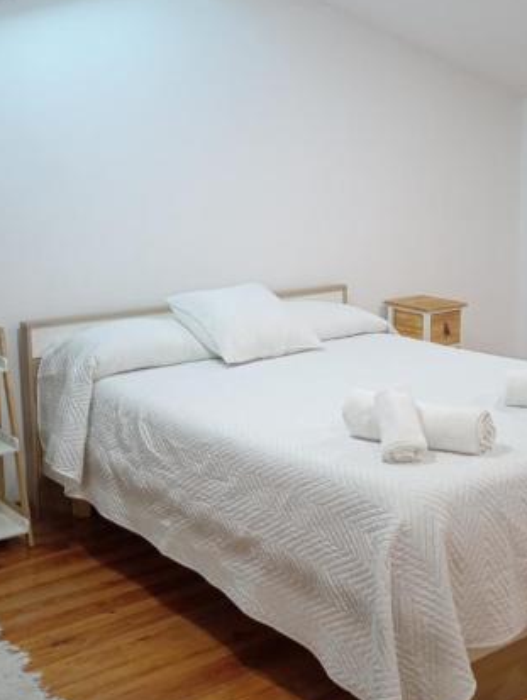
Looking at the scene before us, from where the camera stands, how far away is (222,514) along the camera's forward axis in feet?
9.29

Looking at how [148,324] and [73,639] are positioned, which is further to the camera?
[148,324]

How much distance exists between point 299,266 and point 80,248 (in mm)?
1151

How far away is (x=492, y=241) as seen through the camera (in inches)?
217

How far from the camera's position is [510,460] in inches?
102

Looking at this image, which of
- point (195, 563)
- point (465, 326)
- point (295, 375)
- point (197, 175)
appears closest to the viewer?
point (195, 563)

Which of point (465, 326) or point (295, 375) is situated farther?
point (465, 326)

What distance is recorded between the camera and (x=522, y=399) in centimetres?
308

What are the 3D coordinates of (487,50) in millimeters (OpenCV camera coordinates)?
(1127, -1511, 4781)

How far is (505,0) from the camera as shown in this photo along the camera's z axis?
413 cm

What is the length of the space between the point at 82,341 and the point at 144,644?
1.23 m

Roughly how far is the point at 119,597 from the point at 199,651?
1.55ft

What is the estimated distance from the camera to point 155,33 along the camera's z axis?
13.2 ft

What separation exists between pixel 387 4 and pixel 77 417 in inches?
94.7

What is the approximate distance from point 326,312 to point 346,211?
29.4 inches

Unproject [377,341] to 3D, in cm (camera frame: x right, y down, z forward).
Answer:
(49, -4, 418)

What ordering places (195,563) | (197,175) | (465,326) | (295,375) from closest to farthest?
(195,563)
(295,375)
(197,175)
(465,326)

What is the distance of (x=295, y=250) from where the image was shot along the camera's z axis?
4635 millimetres

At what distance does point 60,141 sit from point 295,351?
1.27 meters

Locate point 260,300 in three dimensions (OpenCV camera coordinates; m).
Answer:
(-0.01, -0.21, 4.02)

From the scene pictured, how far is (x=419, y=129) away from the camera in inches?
197

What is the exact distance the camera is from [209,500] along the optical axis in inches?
114

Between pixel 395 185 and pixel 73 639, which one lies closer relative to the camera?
pixel 73 639
